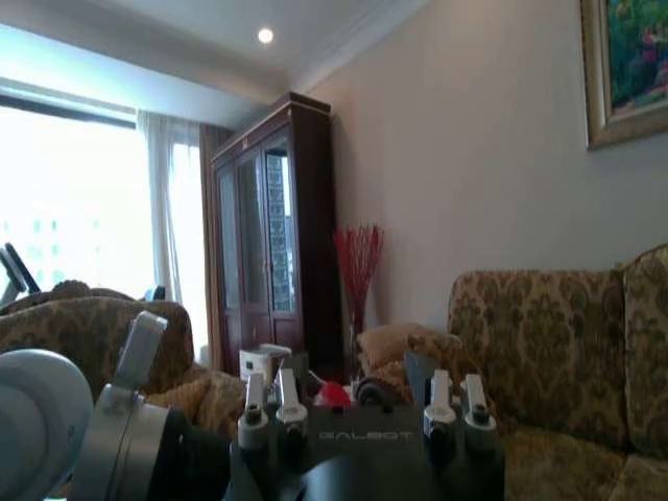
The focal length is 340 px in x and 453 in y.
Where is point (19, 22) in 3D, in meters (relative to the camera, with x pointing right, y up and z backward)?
(-2.094, 1.152, -2.248)

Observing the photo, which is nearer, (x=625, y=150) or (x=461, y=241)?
(x=625, y=150)

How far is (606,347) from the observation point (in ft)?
4.382

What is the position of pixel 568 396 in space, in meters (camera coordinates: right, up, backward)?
(0.959, -0.437, -1.389)

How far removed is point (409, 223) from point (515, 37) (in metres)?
1.029

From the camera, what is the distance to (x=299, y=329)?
2.675 m

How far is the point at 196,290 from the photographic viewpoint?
379.0cm

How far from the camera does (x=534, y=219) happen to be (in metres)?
1.806

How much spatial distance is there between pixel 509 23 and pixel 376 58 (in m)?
0.995

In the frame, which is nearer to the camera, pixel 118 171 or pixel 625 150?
pixel 625 150

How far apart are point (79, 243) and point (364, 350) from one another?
297.6 centimetres

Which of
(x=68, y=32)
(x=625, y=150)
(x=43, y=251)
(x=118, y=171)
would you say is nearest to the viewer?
(x=625, y=150)

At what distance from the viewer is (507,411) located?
60.51 inches

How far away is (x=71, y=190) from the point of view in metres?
3.260

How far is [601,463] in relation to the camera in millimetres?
1173

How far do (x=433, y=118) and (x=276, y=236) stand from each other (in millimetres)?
1471

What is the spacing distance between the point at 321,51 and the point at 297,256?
1.455 metres

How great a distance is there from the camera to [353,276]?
2.543 m

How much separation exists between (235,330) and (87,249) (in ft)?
5.050

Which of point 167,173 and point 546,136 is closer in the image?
point 546,136

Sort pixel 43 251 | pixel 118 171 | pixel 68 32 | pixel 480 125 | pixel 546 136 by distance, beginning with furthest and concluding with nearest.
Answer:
pixel 118 171 > pixel 43 251 > pixel 68 32 > pixel 480 125 > pixel 546 136

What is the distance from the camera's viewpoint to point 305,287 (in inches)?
105.52

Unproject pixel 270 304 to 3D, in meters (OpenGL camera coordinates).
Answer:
(-0.579, -0.323, -2.997)
